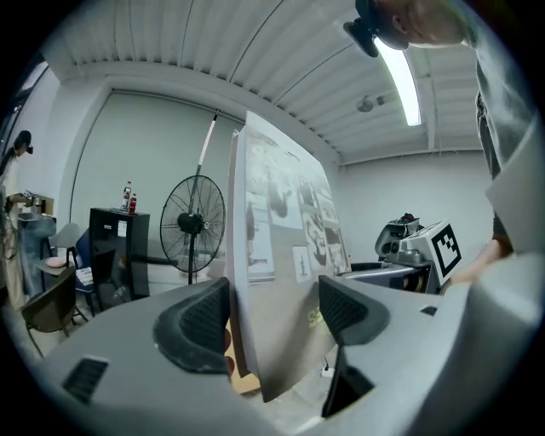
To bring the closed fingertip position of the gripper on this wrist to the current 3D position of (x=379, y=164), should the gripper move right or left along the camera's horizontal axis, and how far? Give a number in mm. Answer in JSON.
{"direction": "right", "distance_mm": 2031}

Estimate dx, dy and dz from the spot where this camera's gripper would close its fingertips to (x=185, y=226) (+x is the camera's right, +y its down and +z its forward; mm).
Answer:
(-674, 29, 769)

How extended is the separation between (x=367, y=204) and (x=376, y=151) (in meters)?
1.042

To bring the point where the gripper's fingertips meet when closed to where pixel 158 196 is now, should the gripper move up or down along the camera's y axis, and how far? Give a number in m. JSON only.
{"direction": "up", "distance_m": 0.278}

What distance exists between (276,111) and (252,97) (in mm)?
399

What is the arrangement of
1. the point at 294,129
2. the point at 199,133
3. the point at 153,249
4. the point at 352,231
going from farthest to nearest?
the point at 352,231 → the point at 294,129 → the point at 199,133 → the point at 153,249

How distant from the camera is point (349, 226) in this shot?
88.76 inches

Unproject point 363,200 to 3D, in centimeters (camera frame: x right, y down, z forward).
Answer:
(172.2, -29.8, 213.2)

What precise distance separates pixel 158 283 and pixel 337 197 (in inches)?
126.01

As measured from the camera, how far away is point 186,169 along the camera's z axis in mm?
1301

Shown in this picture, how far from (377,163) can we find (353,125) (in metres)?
0.953

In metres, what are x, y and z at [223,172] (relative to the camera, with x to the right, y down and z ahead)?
(-0.621, -0.564, 1.548)

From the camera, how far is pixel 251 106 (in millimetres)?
1405

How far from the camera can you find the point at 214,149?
145.7cm

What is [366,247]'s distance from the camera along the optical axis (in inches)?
77.03

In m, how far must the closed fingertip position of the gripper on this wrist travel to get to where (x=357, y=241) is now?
2.559

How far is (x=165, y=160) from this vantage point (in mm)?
1162

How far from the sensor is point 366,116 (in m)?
1.270

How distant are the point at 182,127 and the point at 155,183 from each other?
0.760 m

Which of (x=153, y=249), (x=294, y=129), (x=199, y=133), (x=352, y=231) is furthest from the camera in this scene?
(x=352, y=231)

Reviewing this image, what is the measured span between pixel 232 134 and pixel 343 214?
2398 mm

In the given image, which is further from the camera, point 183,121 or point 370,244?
point 370,244

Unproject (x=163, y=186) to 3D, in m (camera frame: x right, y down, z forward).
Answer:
(-1.220, -0.342, 1.185)

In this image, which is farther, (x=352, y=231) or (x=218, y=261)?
(x=352, y=231)

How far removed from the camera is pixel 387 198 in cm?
178.7

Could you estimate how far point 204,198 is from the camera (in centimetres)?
97.1
